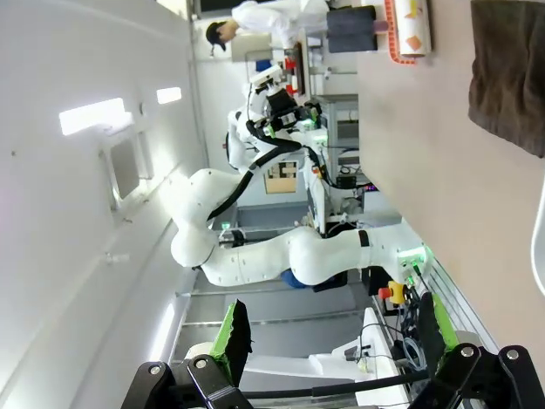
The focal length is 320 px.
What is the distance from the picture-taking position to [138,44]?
313.5 cm

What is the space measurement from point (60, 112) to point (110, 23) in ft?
4.23

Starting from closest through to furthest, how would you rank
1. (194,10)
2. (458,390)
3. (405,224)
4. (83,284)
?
(458,390), (405,224), (83,284), (194,10)

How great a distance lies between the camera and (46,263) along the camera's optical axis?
1598mm

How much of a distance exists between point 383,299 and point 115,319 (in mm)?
2150

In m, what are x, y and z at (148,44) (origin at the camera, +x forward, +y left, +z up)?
(3.458, 1.550, 2.030)

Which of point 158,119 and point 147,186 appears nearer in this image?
point 147,186

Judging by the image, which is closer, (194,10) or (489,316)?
(489,316)

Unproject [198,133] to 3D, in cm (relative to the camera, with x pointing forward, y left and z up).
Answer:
(555.9, 133.6, 128.1)

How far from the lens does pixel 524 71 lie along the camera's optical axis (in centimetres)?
22.8

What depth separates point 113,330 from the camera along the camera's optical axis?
218.1cm

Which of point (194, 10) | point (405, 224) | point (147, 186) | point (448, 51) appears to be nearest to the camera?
point (448, 51)

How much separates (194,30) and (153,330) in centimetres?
502.0

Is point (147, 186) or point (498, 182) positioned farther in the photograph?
point (147, 186)

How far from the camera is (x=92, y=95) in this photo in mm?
2261

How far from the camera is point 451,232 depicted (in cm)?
44.8

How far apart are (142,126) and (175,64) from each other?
179.0 cm

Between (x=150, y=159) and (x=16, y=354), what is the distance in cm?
252.0

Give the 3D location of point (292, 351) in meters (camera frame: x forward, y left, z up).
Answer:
(2.931, -0.202, -1.452)

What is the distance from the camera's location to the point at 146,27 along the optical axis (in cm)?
333.1

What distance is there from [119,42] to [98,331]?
2.71 meters

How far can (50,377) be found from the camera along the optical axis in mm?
1359

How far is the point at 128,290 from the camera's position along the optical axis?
8.377 ft
